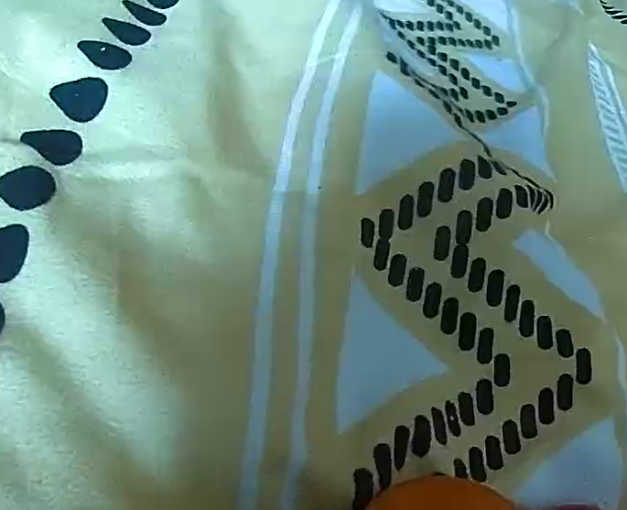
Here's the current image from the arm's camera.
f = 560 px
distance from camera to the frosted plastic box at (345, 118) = not found
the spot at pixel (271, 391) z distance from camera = 4.8 inches
